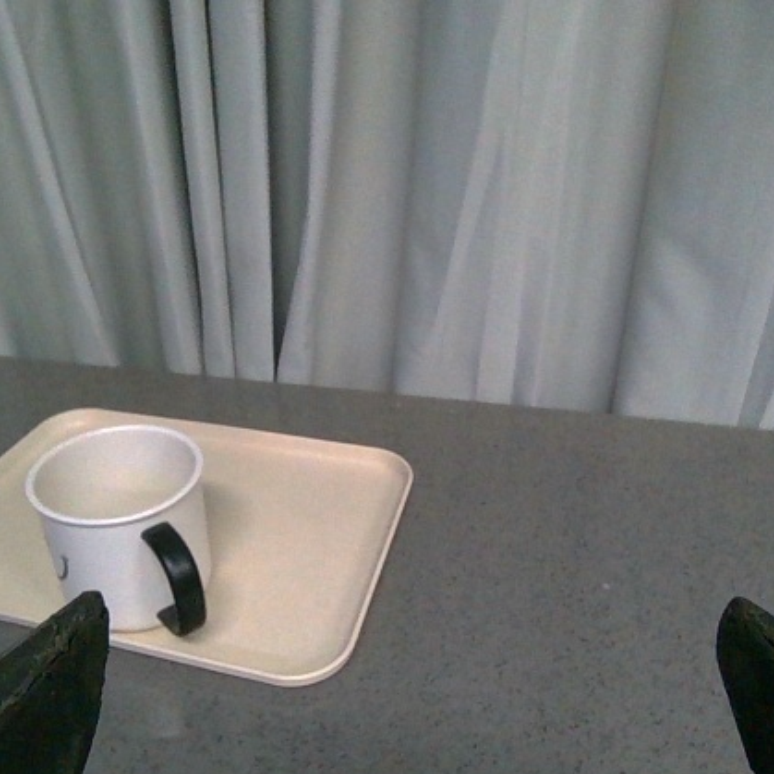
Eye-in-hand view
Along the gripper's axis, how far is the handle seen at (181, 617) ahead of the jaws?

Roughly 20.9 centimeters

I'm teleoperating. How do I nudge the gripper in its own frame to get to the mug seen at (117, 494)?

Left 15.7 centimeters / down 18.3 centimeters / forward 30.9 centimeters

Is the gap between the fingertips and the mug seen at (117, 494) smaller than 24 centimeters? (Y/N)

N

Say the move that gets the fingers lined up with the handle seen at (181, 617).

Left 9.7 centimeters / down 19.4 centimeters

